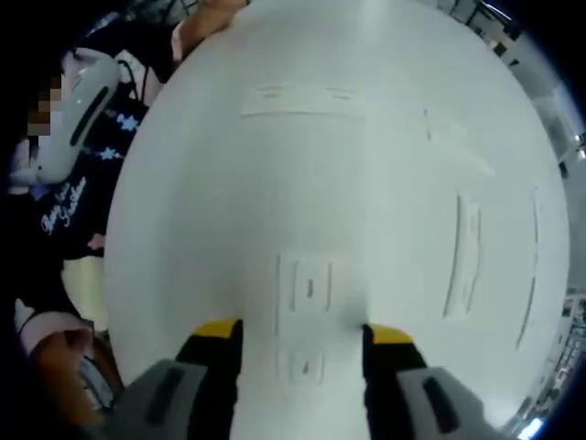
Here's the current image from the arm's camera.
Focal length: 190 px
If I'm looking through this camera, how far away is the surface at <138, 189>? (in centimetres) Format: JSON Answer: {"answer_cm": 12.5}
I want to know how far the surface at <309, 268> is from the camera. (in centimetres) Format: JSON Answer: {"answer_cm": 11.7}
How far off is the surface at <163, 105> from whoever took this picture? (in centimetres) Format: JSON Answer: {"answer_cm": 13.4}
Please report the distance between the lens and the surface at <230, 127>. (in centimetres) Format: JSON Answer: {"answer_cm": 12.8}
